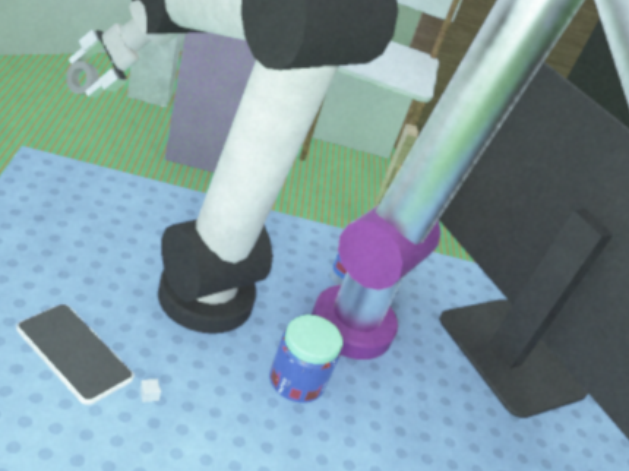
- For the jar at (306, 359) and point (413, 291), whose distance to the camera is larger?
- point (413, 291)
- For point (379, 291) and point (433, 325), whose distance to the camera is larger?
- point (433, 325)
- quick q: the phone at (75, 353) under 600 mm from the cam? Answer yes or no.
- no
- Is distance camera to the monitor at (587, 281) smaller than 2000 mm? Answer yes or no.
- yes
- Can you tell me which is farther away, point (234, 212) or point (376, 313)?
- point (376, 313)
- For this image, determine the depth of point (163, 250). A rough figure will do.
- 993 mm
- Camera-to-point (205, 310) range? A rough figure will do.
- 984 mm
